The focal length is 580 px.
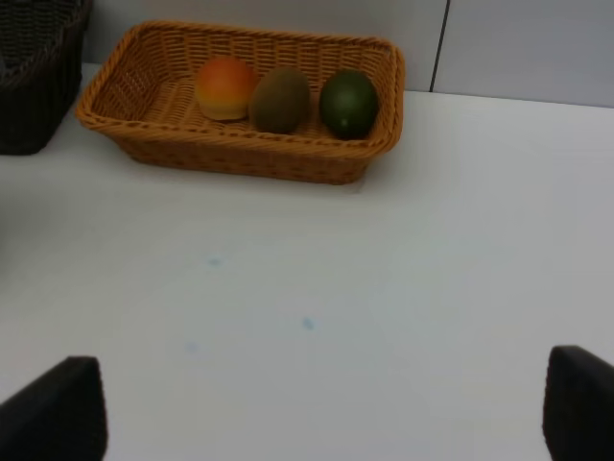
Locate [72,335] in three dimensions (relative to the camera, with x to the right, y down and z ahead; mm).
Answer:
(-180, 79, 450)

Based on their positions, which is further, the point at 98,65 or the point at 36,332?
the point at 98,65

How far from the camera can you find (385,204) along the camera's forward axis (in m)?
0.560

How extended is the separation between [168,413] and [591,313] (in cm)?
34.0

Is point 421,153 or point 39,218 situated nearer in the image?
point 39,218

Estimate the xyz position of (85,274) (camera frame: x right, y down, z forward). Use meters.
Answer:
(-0.186, 0.036, 0.491)

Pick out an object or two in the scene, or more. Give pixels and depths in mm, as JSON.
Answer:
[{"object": "dark basket", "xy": [35, 86], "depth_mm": 546}, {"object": "light basket", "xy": [239, 158], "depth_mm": 550}]

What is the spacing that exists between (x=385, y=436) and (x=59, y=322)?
26.1 centimetres

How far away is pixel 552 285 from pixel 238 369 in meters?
0.271

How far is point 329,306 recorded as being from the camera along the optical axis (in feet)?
1.558

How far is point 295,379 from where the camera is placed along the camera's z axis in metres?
0.430

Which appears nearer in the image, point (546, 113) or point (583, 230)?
point (583, 230)

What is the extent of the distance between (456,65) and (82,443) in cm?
63.5

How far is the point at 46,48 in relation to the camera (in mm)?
547

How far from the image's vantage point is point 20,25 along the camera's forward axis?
2.239 feet

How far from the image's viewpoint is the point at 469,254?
519mm

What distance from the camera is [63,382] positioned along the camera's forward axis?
10.2 cm

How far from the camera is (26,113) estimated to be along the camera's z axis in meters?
0.555
